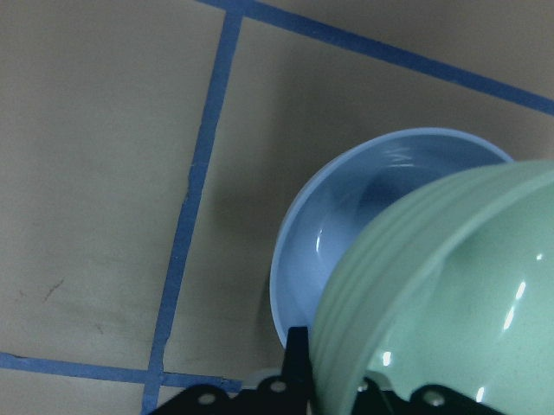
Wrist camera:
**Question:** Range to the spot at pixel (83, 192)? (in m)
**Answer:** About 0.235 meters.

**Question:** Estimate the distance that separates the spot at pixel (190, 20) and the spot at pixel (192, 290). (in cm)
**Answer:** About 16.3 centimeters.

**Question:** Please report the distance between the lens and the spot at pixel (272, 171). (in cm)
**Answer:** About 25.0 centimeters.

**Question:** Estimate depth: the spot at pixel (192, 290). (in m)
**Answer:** About 0.259 meters.

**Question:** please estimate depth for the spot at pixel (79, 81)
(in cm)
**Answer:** About 22.2 centimeters.

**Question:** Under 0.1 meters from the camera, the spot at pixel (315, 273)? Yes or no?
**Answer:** No.

